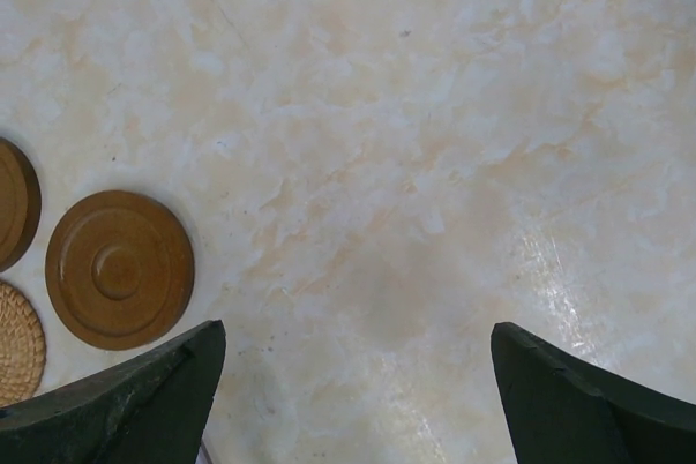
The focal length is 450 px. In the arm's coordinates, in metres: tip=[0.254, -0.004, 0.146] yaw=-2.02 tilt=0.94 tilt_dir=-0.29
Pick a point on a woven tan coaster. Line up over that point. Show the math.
Woven tan coaster: at (21, 332)
Going straight down, the gripper lands at: (406, 311)
Error right in the image ≈ -0.280 m
Error up in the image ≈ -0.020 m
Image right, in the arm's axes = (cos(yaw), sin(yaw)) = (cos(-2.02), sin(-2.02)) = (-0.434, -0.901)
Image up, in the arm's axes = (-sin(yaw), cos(yaw)) = (0.901, -0.434)
Move = error right × image right + error up × image up = -0.280 × (-0.434, -0.901) + (-0.020) × (0.901, -0.434) = (0.104, 0.261) m
Target = tip + move = (0.254, -0.004) + (0.104, 0.261) = (0.358, 0.257) m
Distance to move = √(0.104² + 0.261²) = 0.281 m
Already lined up (within 0.02 m)? 0.281 ≥ 0.02, so no
